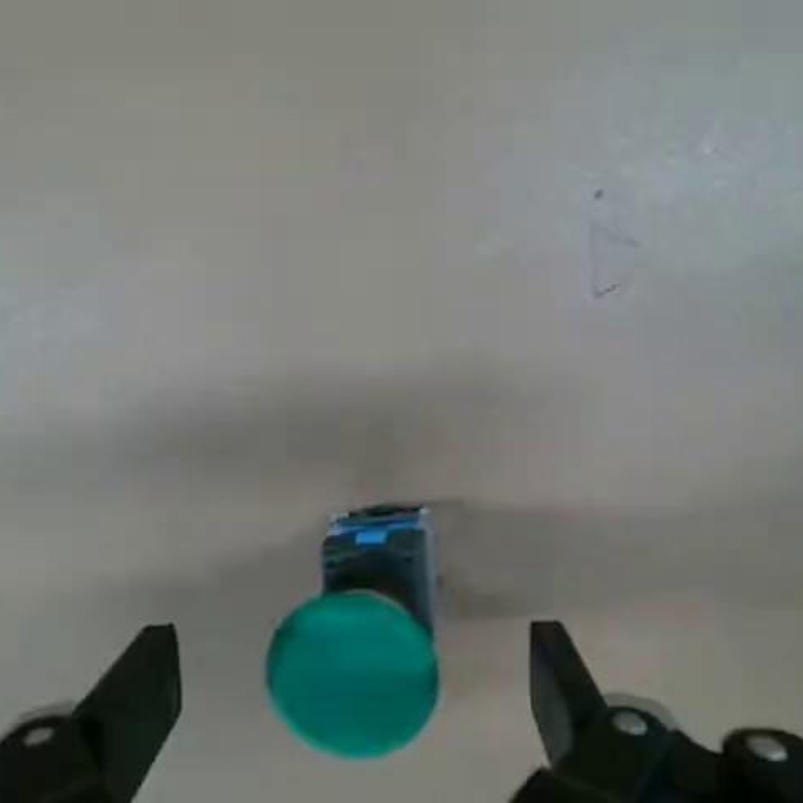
TCP to the green button at (352, 668), side/vertical/depth components? In mm, please. left 1 mm, then down 0 mm, then back 17 mm
